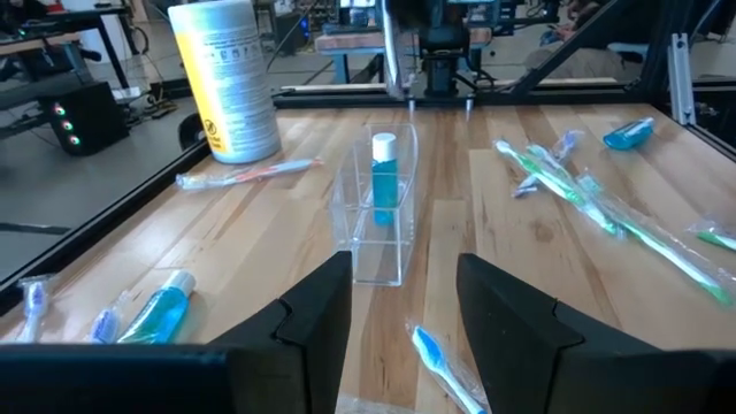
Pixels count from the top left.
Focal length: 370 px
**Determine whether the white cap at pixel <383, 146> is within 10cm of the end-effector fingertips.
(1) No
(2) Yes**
1

